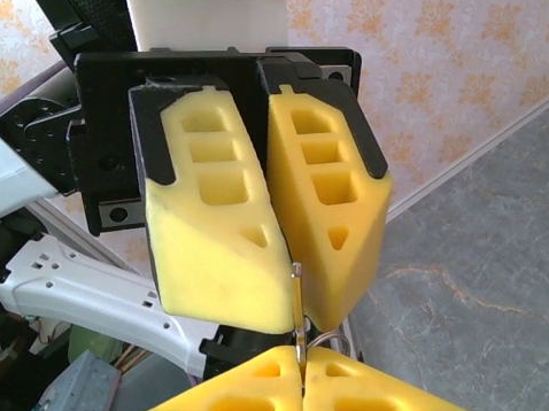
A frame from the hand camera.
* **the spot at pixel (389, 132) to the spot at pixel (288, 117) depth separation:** 54.3 centimetres
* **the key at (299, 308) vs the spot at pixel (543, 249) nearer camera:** the key at (299, 308)
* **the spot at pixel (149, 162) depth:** 10.1 centimetres
